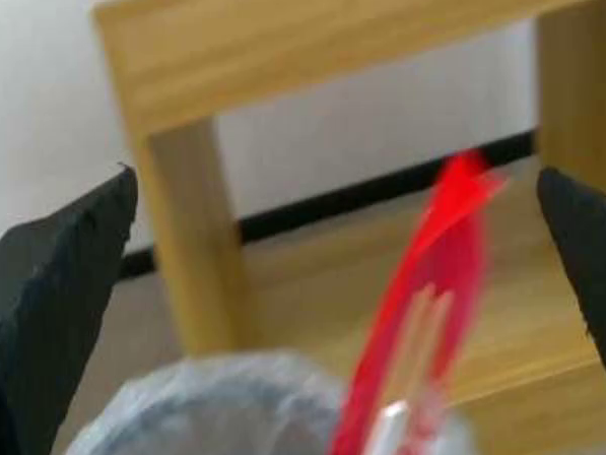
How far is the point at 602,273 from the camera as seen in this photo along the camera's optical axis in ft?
0.331

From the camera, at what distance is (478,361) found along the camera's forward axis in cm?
61.2

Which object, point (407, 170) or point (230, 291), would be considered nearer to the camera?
point (230, 291)

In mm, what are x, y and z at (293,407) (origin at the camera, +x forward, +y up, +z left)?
(238, -64, 5)

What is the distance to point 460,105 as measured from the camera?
109.3cm

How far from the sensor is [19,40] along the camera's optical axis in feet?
3.236

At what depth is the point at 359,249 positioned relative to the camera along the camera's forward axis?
81.6 cm

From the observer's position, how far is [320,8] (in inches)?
15.94

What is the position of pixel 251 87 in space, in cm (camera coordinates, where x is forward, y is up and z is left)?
(41.8, 9.0, 4.5)

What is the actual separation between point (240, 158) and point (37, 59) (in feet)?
1.469

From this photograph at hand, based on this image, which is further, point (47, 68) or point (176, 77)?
point (47, 68)

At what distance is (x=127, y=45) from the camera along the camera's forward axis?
1.317ft

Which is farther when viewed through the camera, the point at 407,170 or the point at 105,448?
the point at 407,170

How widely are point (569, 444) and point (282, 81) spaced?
0.467m

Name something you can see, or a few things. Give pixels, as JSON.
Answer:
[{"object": "tall red wrapper", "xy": [430, 276]}]

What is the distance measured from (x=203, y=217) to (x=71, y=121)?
62.0 centimetres

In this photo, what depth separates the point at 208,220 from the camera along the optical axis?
2.002ft

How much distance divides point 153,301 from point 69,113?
1.169ft
